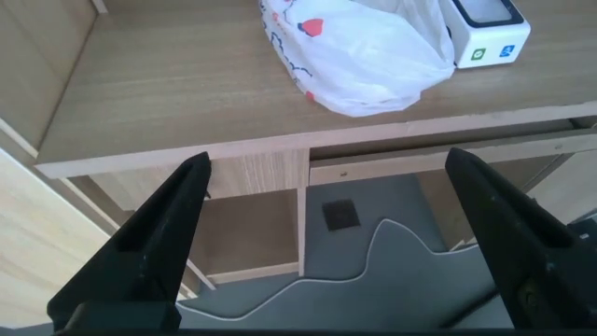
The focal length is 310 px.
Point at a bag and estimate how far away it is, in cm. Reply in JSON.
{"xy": [366, 49], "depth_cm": 31.5}
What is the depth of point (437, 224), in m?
1.020
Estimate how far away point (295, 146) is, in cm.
37.9
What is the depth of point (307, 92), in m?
0.391
